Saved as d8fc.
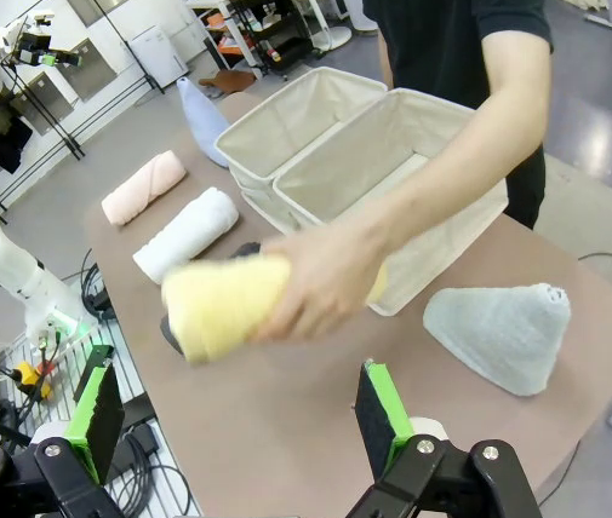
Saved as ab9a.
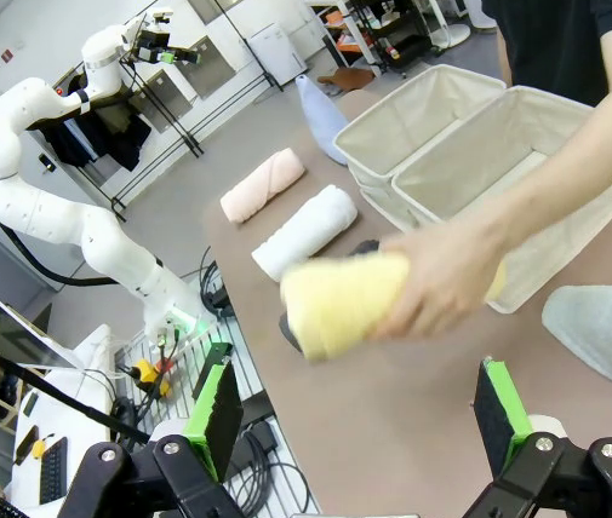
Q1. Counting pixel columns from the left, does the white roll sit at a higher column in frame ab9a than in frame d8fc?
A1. Yes.

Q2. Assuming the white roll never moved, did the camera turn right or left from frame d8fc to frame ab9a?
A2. Left.

